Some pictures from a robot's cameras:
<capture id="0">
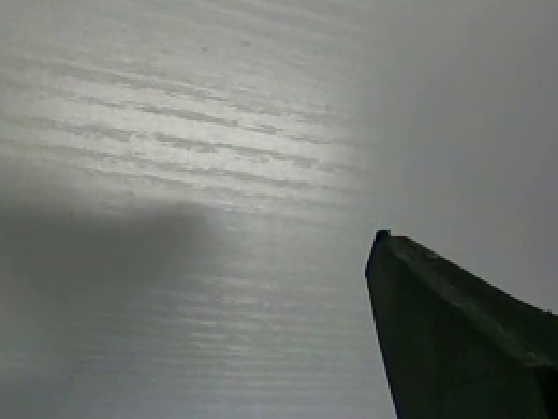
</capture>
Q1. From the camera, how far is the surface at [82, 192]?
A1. 0.177 m

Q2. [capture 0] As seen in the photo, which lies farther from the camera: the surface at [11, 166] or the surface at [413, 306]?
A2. The surface at [11, 166]

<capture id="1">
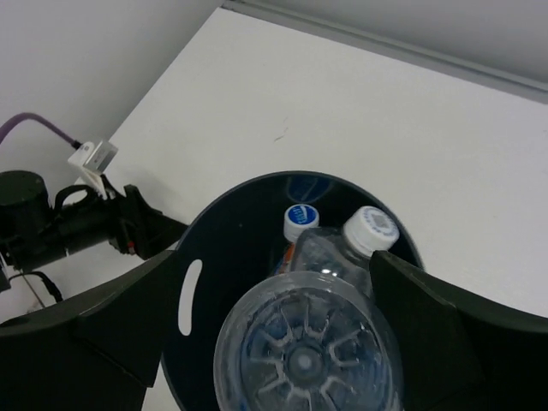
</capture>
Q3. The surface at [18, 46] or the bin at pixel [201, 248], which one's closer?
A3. The bin at pixel [201, 248]

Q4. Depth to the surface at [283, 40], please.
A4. 0.651 m

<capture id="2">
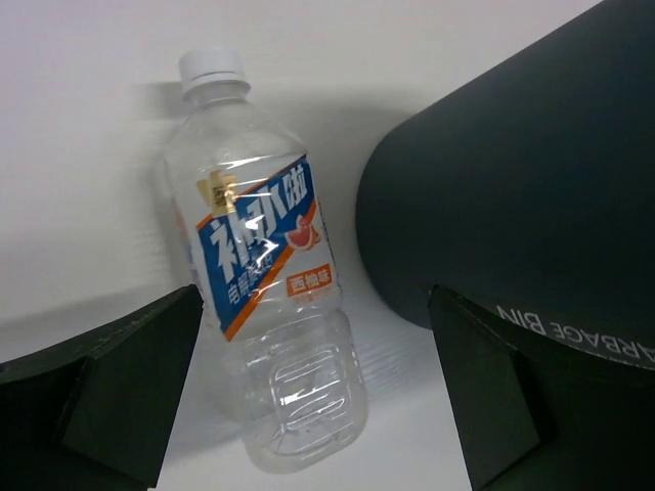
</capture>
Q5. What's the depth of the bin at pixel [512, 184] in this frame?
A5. 0.142 m

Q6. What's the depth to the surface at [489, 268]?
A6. 0.161 m

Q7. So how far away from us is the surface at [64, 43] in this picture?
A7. 0.192 m

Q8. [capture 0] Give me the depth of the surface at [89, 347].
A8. 0.181 m

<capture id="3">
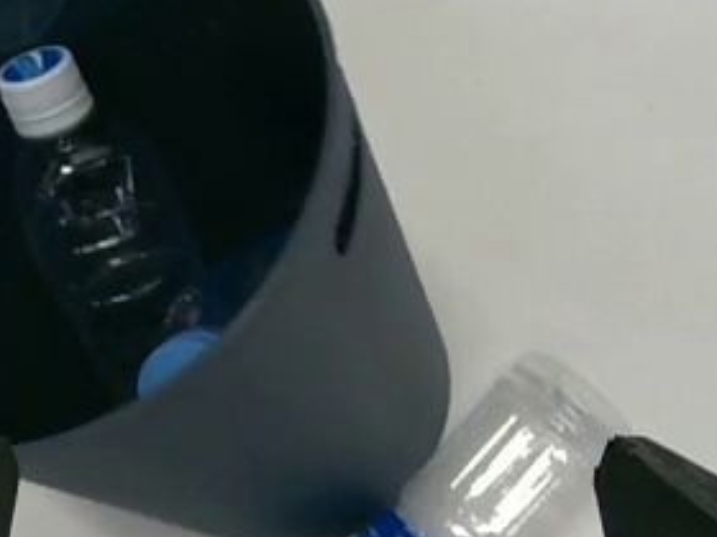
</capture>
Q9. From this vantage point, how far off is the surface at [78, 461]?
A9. 0.265 m

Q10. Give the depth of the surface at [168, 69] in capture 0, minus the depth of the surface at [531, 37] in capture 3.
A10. -0.376 m

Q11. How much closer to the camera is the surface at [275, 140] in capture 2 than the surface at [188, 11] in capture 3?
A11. 0.189 m

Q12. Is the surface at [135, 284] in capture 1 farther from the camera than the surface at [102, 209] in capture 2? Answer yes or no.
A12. No

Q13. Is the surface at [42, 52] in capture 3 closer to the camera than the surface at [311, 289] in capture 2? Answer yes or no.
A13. No

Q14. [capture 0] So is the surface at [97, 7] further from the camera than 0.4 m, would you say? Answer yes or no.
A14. No

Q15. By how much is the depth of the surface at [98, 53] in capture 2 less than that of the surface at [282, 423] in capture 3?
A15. 0.111 m

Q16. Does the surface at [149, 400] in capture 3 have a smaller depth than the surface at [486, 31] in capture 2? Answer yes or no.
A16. Yes

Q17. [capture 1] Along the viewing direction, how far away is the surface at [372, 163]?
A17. 0.500 m

